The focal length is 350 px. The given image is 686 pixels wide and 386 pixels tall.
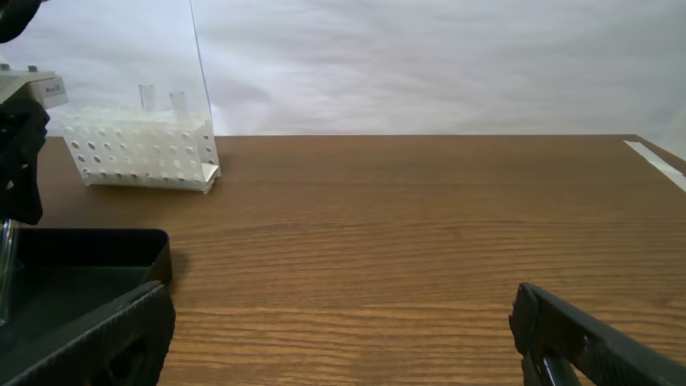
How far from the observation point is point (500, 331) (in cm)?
28.8

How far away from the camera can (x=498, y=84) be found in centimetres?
58.7

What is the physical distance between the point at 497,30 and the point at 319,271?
46.7 centimetres

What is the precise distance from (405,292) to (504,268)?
0.109 metres

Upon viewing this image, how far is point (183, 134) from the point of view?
42.5 cm

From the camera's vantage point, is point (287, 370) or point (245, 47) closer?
point (287, 370)

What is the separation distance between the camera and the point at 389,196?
18.19 inches

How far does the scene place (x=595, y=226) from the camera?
41.1 centimetres

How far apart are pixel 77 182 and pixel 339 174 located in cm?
36.6

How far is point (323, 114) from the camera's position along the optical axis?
60.9cm

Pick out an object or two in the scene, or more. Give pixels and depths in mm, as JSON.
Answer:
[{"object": "white rack", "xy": [139, 150], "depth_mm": 444}]

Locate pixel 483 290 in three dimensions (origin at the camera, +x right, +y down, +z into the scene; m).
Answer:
(0.132, 0.087, 0.327)

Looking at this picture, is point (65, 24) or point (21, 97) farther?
point (65, 24)

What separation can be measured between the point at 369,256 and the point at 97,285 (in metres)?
0.260

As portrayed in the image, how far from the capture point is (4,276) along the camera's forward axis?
0.292 m

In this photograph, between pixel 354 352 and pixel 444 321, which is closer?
pixel 354 352

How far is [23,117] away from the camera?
25.8 centimetres

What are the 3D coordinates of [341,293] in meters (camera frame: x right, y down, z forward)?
(-0.002, 0.088, 0.321)
